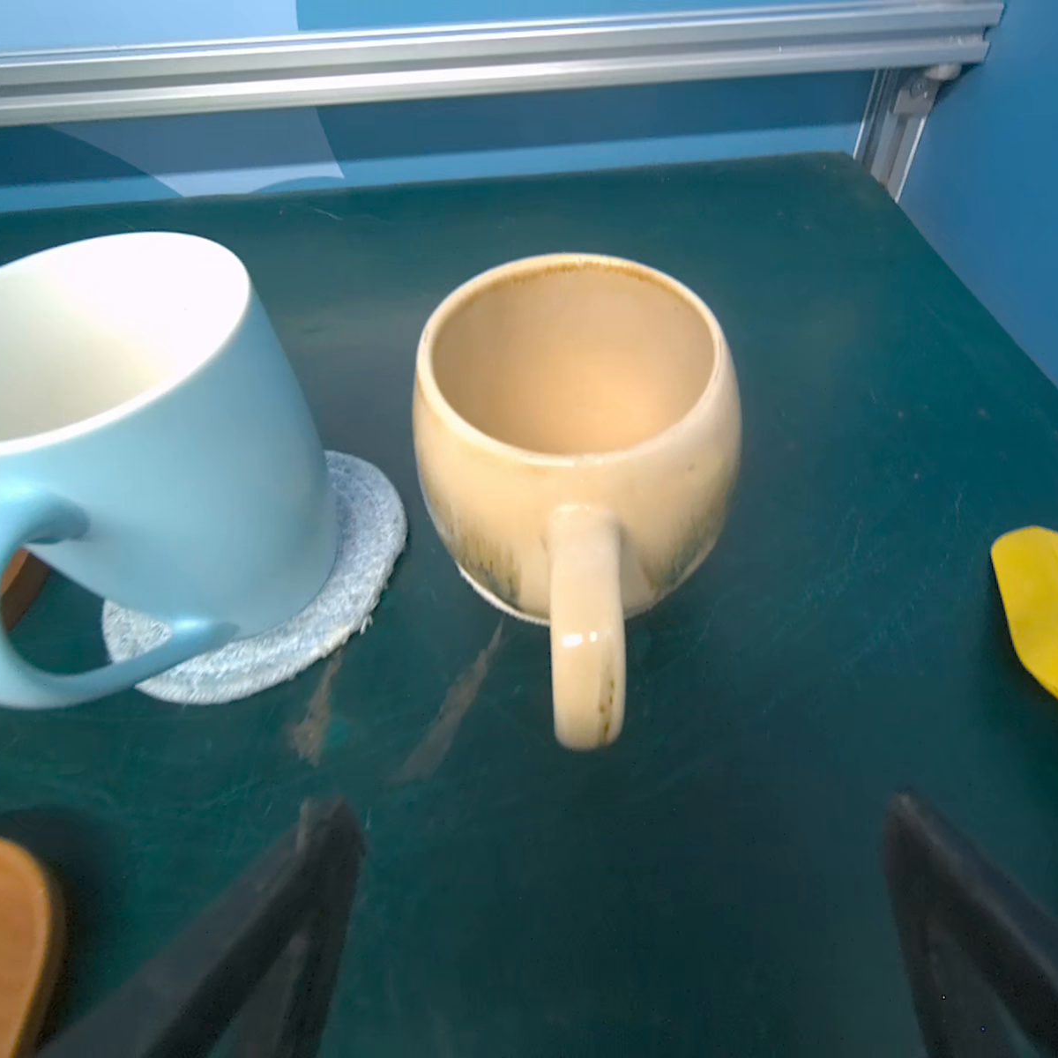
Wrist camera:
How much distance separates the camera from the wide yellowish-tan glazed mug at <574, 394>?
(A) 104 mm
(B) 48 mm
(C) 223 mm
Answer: (C) 223 mm
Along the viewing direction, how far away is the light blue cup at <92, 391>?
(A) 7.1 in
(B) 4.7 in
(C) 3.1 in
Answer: (A) 7.1 in
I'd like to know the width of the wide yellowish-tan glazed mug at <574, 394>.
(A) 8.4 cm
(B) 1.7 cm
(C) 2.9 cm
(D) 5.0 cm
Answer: (A) 8.4 cm
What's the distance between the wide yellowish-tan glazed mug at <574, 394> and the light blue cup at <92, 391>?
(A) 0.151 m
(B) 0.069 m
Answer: (A) 0.151 m
